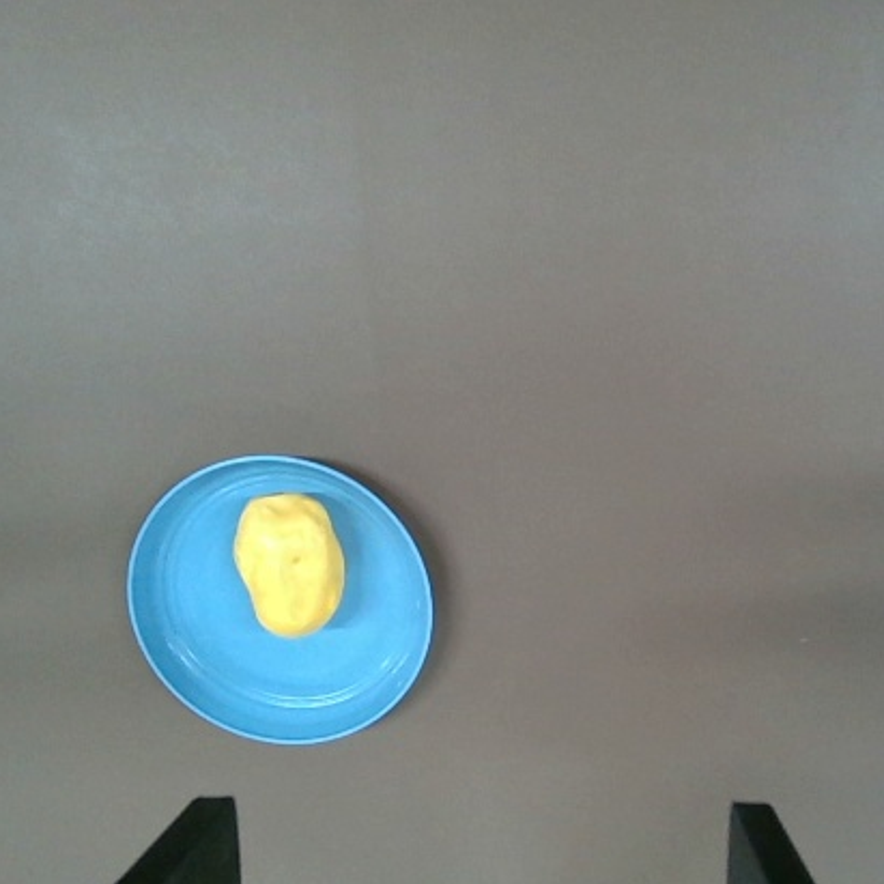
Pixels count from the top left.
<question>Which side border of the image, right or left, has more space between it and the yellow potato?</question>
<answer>Right.</answer>
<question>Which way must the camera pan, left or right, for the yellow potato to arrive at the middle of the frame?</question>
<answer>Left.</answer>
